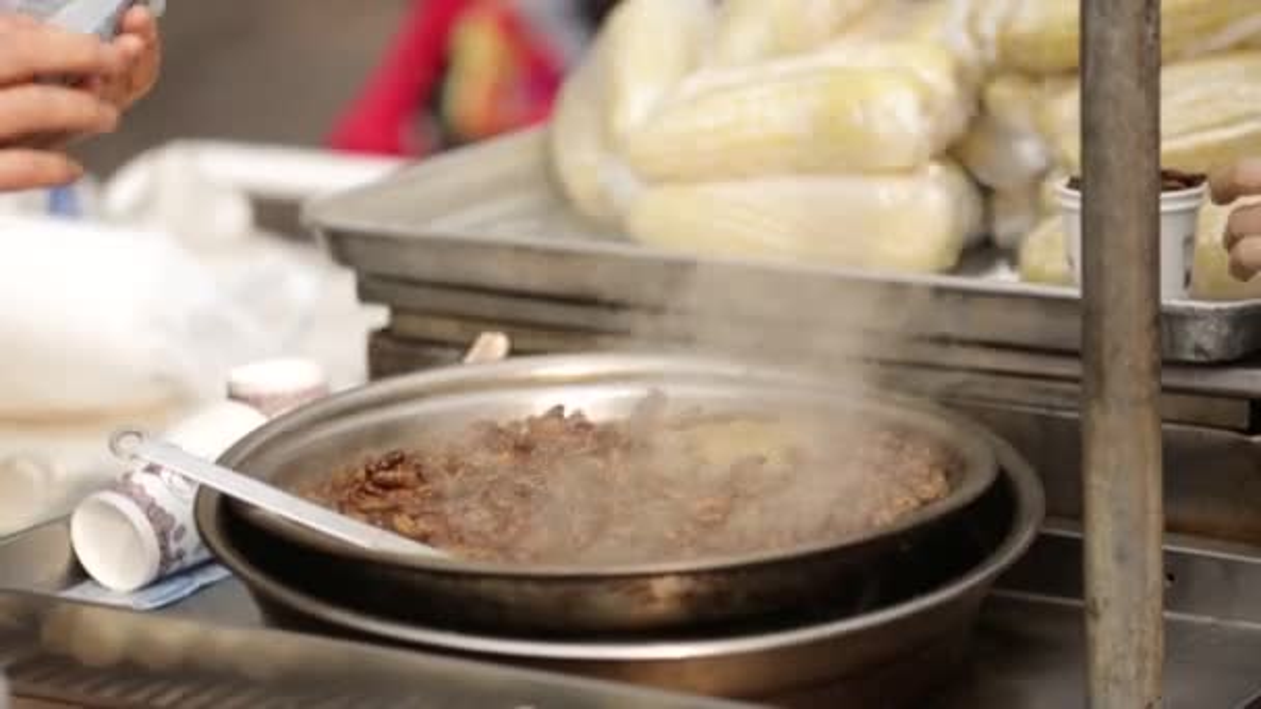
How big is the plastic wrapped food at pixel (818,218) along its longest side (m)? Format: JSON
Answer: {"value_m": 0.22}
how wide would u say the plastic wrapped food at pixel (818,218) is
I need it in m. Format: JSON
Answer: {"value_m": 0.05}
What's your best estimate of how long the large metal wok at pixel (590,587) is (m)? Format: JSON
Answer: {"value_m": 0.39}
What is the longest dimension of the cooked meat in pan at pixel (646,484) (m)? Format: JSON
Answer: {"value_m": 0.34}
